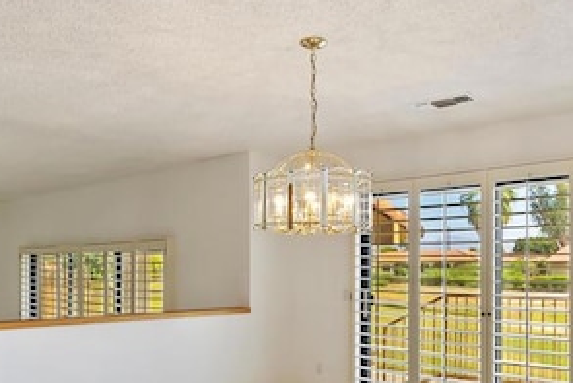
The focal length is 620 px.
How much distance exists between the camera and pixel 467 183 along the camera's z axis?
489 centimetres

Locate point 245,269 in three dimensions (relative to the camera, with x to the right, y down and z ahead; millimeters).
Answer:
(-388, 732, 5760)

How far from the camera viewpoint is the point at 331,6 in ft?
8.88

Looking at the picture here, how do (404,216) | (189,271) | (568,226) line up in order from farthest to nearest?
(189,271)
(404,216)
(568,226)

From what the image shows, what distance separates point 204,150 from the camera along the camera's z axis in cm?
579

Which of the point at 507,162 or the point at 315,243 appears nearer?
the point at 507,162

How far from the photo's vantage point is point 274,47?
316cm

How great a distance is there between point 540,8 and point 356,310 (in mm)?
3239

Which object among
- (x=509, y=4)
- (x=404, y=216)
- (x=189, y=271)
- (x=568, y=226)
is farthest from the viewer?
(x=189, y=271)

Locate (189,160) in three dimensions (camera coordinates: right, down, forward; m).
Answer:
(-0.99, -0.30, 6.26)

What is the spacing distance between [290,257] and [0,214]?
17.1 feet

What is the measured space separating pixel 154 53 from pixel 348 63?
3.38 feet

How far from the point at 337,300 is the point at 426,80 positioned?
249 cm

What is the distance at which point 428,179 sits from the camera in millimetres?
5134

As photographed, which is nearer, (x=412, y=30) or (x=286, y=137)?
(x=412, y=30)

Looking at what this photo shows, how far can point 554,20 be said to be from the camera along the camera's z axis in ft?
9.53

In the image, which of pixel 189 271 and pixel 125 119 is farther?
pixel 189 271

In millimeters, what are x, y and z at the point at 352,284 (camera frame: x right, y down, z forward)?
(574, 830, 5483)

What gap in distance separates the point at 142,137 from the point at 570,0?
11.2 feet

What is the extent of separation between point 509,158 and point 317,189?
2281 millimetres

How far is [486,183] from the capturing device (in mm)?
4787

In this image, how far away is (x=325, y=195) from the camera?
3039mm

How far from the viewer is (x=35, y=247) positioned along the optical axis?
8375 millimetres
